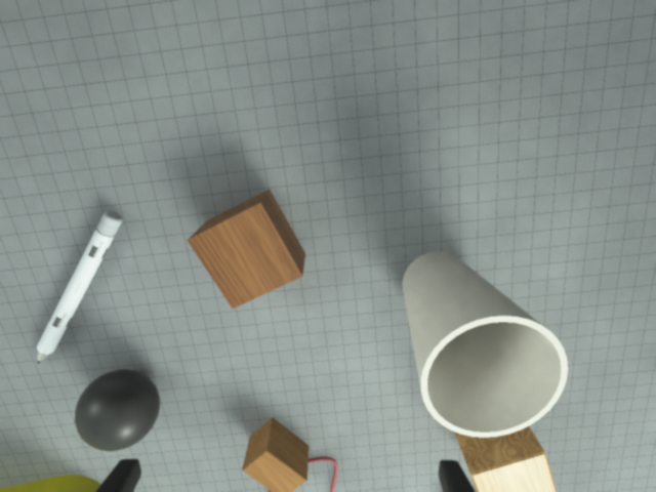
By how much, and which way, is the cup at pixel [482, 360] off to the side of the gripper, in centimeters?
Best guess: 10.6 centimeters to the right.
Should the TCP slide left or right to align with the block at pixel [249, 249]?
Left, judging by the image.
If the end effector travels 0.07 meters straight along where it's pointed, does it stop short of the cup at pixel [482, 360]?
Yep
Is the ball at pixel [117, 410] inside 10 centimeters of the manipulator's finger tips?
Nope
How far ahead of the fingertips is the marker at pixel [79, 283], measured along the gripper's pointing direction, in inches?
Roughly 6.9 inches.
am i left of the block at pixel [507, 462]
Yep
